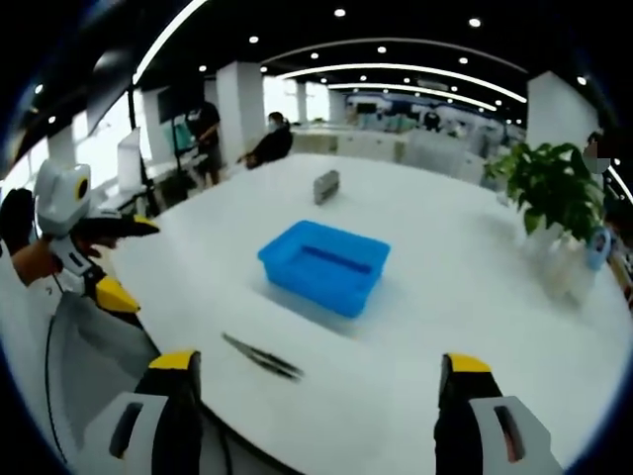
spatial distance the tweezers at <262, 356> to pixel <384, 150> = 2461 millimetres
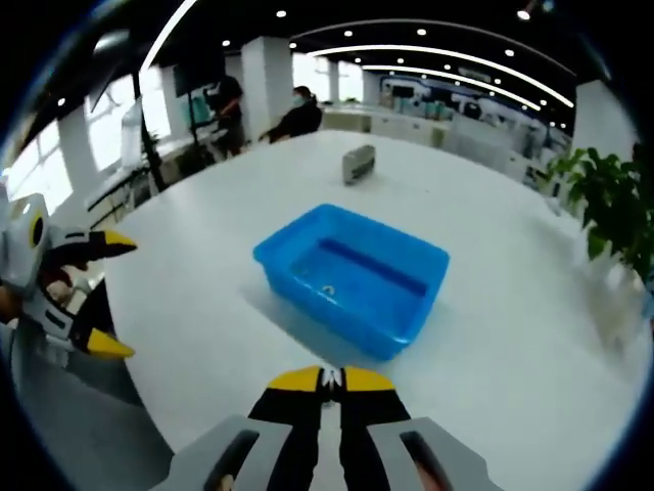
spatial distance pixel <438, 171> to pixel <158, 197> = 842 millimetres
